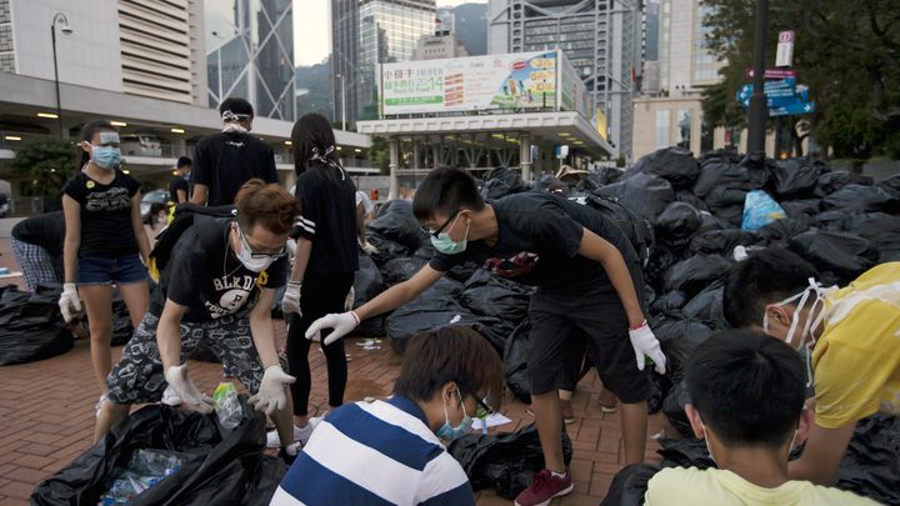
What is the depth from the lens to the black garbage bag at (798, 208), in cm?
566.0
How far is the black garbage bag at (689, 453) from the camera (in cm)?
254.1
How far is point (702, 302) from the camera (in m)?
3.785
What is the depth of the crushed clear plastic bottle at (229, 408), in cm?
231.1
